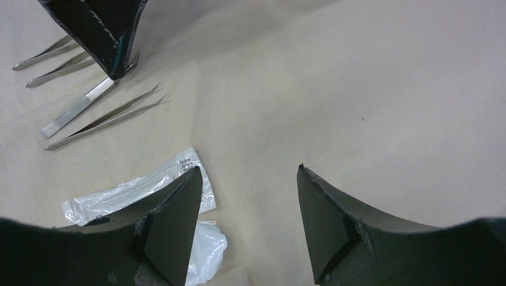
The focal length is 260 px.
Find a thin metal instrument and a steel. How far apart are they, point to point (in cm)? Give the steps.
Thin metal instrument: at (76, 64), depth ≈ 25.1 cm
Steel: at (62, 46), depth ≈ 25.4 cm
Difference in the image plane ≈ 2.5 cm
Depth difference = 25.4 - 25.1 = 0.3 cm
Distance = √(difference in the image plane² + depth difference²) = √(2.5² + 0.3²) = 2.5 cm
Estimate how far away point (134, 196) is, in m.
0.23
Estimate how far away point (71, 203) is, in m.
0.23
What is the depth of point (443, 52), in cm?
27.2
